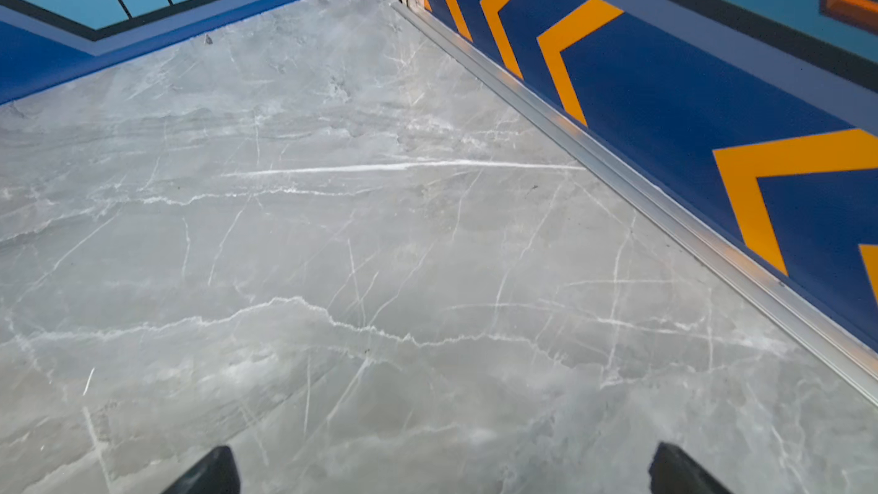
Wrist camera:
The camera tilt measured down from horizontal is 53°.
